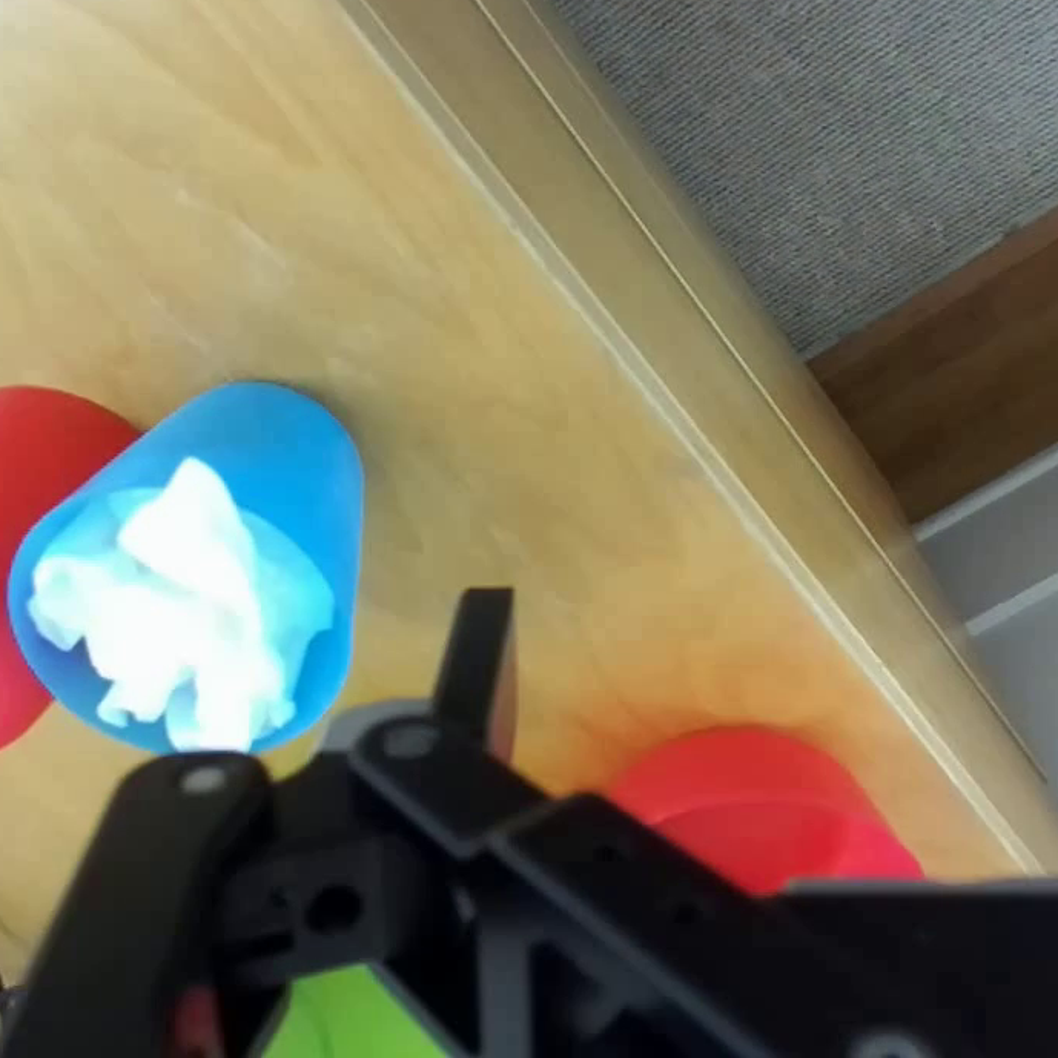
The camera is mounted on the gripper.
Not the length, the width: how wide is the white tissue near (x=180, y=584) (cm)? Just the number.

6.5

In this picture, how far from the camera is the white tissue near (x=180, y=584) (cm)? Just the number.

24.0

